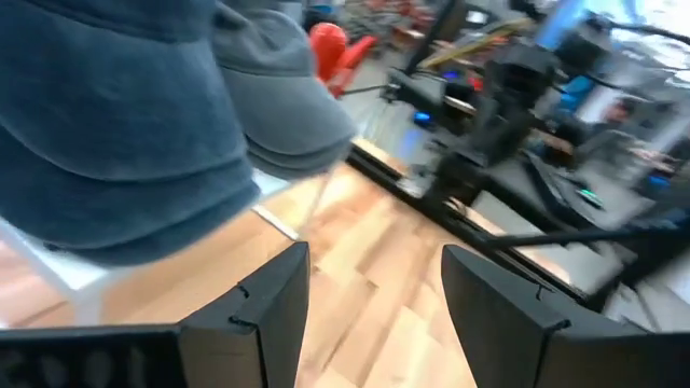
- pixel (262, 15) vs the blue cap near (108, 119) depth delta: 16.6 centimeters
- real distance the blue cap near (108, 119) to pixel (305, 124): 20.8 centimeters
- pixel (50, 264) → pixel (259, 21) length: 28.4 centimeters
- depth of pixel (50, 264): 19.5 centimeters
